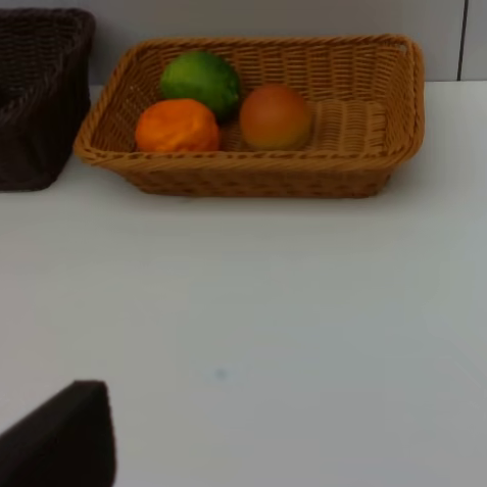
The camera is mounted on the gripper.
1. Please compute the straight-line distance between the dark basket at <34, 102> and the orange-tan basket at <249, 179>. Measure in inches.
7.5
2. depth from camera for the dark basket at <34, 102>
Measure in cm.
52.3
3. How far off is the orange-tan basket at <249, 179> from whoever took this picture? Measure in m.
0.529
